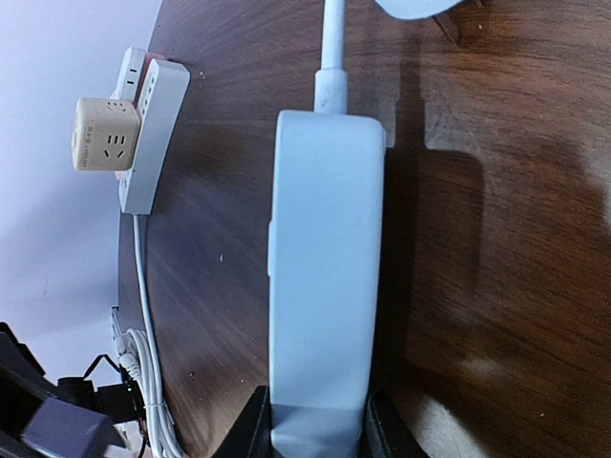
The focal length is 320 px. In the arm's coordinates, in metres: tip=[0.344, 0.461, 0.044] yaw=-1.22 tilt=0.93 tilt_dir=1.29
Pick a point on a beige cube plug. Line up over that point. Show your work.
Beige cube plug: at (107, 124)
Where the gripper would land: (373, 374)
Offset right in the picture ≈ -0.212 m
Offset up in the picture ≈ 0.156 m
Picture right, in the arm's axes = (cos(yaw), sin(yaw)) = (cos(-1.22), sin(-1.22)) = (0.344, -0.939)
Picture up, in the arm's axes = (-sin(yaw), cos(yaw)) = (0.939, 0.344)
Move = offset right × picture right + offset up × picture up = -0.212 × (0.344, -0.939) + 0.156 × (0.939, 0.344) = (0.074, 0.253) m
Target = tip + move = (0.344, 0.461) + (0.074, 0.253) = (0.418, 0.714) m
Length of the move = √(0.074² + 0.253²) = 0.264 m
Already lined up (within 0.02 m)? 0.264 ≥ 0.02, so no
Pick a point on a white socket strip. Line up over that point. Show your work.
White socket strip: at (166, 80)
Where the gripper would land: (373, 374)
Offset right in the picture ≈ -0.182 m
Offset up in the picture ≈ 0.194 m
Picture right, in the arm's axes = (cos(yaw), sin(yaw)) = (cos(-1.22), sin(-1.22)) = (0.344, -0.939)
Picture up, in the arm's axes = (-sin(yaw), cos(yaw)) = (0.939, 0.344)
Move = offset right × picture right + offset up × picture up = -0.182 × (0.344, -0.939) + 0.194 × (0.939, 0.344) = (0.120, 0.238) m
Target = tip + move = (0.344, 0.461) + (0.120, 0.238) = (0.464, 0.699) m
Length of the move = √(0.120² + 0.238²) = 0.267 m
Already lined up (within 0.02 m)? 0.267 ≥ 0.02, so no
